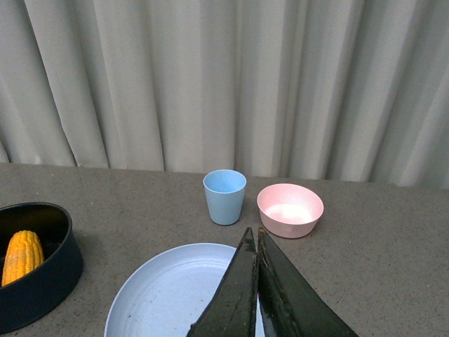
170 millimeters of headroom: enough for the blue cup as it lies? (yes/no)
Yes.
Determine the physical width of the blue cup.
67 millimeters.
